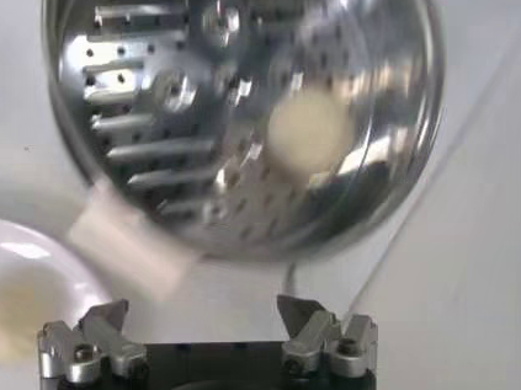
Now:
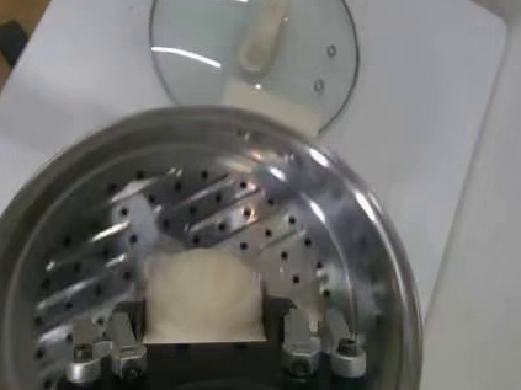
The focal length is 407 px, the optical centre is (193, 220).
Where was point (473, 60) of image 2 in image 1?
[508, 12]
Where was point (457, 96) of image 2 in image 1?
[485, 38]
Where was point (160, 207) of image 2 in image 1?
out of view
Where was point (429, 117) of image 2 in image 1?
[456, 46]
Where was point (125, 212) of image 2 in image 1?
out of view
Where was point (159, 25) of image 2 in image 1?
out of view
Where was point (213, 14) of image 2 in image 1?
out of view
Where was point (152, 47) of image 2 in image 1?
out of view
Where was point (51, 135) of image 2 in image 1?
out of view
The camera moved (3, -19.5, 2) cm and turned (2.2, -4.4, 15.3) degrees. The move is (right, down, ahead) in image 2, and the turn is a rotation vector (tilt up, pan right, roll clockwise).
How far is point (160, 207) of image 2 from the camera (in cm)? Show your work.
Match in image 1: out of view, so can't triangulate
Depth by eye ≈ 33.6 cm
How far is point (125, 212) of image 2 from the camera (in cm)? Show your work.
Match in image 1: out of view, so can't triangulate
Depth by eye ≈ 33.0 cm
